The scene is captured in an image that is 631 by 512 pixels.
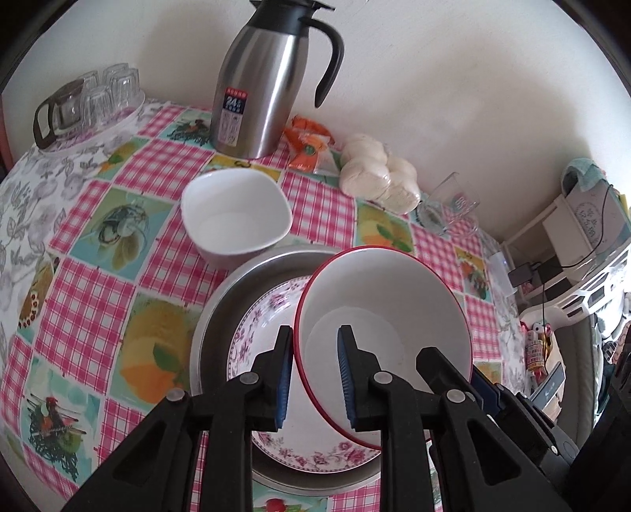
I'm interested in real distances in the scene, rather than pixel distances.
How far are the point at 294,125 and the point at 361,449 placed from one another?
47.0 centimetres

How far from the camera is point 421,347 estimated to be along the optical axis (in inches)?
6.06

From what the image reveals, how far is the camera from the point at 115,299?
191mm

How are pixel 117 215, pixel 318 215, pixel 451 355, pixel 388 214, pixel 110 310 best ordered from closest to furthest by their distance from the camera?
1. pixel 451 355
2. pixel 110 310
3. pixel 117 215
4. pixel 318 215
5. pixel 388 214

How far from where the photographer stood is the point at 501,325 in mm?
416

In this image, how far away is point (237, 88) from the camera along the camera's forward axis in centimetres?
24.6

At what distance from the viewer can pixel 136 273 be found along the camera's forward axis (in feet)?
0.698

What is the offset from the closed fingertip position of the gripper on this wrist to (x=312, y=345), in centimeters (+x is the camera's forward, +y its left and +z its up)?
(2.5, 0.1, -1.5)

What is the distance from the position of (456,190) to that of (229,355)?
16.82 inches

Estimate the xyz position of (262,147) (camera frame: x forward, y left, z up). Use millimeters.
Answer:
(349, 84, 200)

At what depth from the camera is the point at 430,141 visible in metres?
0.444

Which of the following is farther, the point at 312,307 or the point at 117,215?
the point at 117,215

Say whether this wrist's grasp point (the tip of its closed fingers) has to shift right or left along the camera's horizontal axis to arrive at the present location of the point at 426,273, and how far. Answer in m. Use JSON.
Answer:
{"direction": "right", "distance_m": 0.073}

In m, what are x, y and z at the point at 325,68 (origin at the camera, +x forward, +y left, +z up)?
(0.341, -0.020, 0.385)

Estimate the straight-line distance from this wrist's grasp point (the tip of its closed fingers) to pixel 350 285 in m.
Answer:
0.043

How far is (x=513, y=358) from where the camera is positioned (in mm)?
387

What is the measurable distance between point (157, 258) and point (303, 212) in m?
0.205

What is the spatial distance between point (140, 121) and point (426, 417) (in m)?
0.563

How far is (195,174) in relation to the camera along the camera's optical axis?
30.0 cm

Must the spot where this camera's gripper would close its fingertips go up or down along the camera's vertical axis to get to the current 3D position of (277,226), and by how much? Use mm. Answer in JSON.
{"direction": "up", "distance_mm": 82}

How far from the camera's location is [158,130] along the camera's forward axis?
1.031 feet

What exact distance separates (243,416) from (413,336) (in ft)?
0.444

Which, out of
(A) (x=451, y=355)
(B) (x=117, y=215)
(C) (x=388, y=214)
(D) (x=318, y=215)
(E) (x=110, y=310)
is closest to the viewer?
(A) (x=451, y=355)

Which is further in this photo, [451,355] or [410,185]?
[410,185]

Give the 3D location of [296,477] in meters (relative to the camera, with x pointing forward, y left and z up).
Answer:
(0.134, 0.014, -0.159)

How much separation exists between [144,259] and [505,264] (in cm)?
73.1
